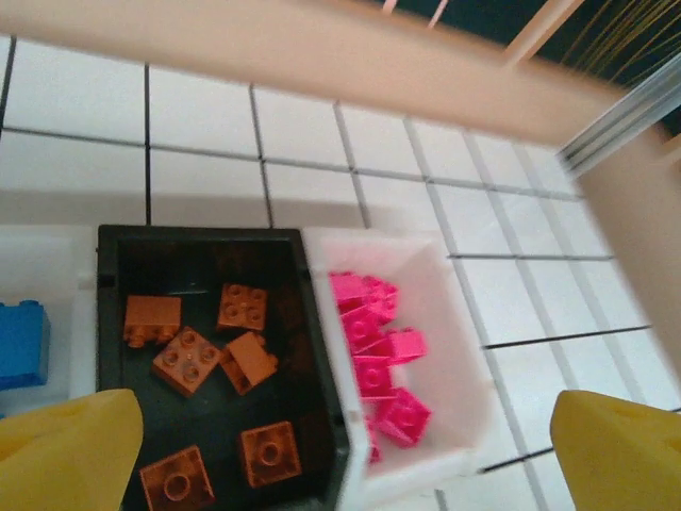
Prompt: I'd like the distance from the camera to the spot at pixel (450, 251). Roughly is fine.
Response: Roughly 45cm

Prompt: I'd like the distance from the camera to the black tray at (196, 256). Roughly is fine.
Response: Roughly 26cm

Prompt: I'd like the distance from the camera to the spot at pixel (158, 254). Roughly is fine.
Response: Roughly 25cm

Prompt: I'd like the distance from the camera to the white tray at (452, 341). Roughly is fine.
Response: Roughly 32cm

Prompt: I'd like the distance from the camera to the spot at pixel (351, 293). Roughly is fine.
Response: Roughly 33cm

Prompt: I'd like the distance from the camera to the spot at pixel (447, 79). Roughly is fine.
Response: Roughly 50cm

